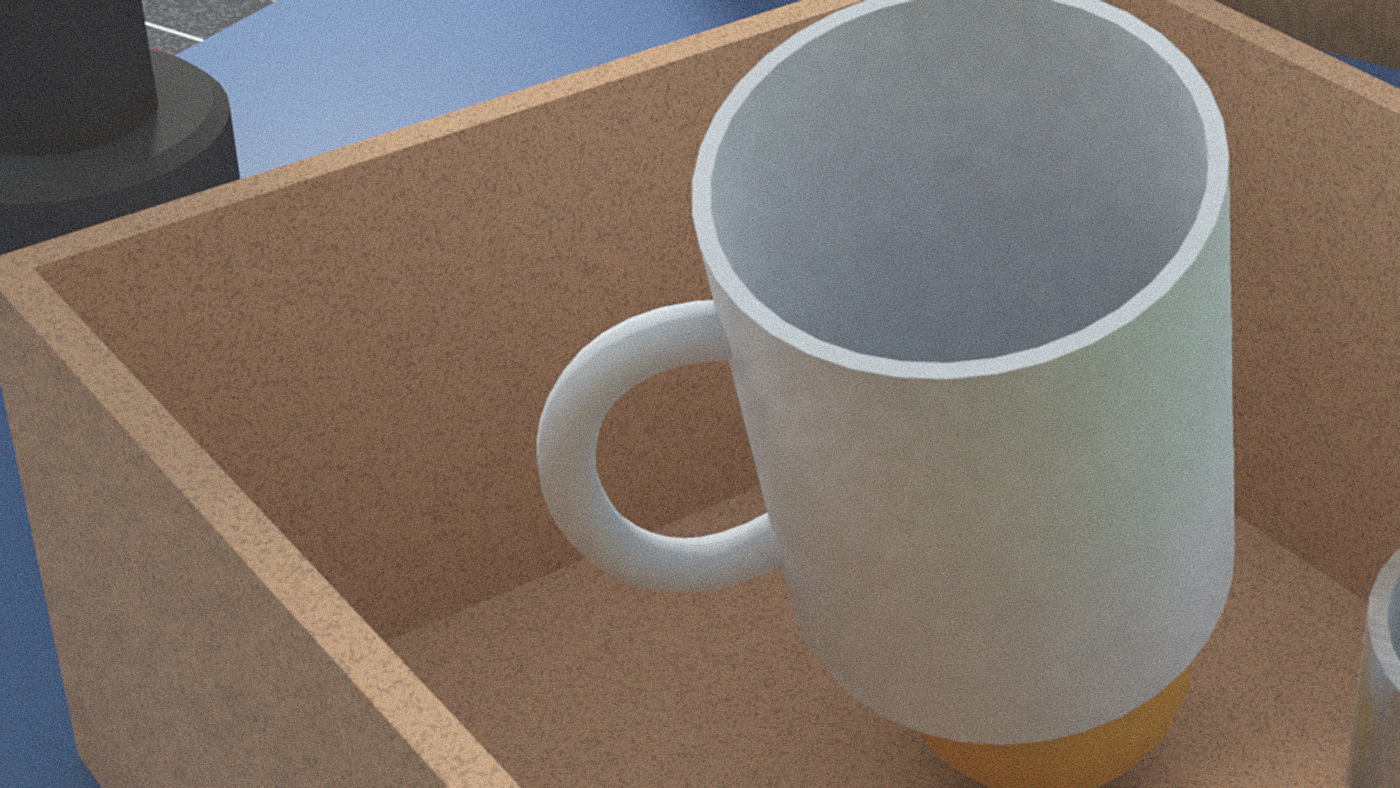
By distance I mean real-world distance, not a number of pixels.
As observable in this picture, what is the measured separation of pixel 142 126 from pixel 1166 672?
365mm

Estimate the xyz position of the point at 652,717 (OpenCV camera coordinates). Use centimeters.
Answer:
(-1.0, 6.8, 55.5)

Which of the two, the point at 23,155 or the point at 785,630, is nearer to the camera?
the point at 785,630

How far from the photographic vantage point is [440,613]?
585 mm

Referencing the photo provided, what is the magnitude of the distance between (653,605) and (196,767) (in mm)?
139

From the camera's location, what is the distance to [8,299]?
47.9cm

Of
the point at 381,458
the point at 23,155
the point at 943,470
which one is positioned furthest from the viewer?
the point at 23,155

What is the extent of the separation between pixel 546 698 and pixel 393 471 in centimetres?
5.8

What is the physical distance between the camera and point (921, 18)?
446 millimetres

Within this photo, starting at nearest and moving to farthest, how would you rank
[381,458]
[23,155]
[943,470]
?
[943,470] → [381,458] → [23,155]

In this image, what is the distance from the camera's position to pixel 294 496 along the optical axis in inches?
21.53

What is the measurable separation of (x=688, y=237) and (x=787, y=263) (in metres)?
0.110

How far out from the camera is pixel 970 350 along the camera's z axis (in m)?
0.516

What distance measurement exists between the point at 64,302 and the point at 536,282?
0.376ft

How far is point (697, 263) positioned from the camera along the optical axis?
0.582 meters

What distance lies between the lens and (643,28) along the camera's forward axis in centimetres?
84.7

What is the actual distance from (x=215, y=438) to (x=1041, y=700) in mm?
176

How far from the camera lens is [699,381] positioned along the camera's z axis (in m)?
0.599

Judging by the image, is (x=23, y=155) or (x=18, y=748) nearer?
(x=18, y=748)

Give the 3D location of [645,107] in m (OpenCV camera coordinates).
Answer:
(-0.011, -0.060, 0.554)

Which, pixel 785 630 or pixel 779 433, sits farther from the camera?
pixel 785 630

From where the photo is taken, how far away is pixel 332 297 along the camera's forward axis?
20.86 inches

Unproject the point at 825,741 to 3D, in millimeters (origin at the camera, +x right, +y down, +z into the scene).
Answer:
(26, 72, 547)
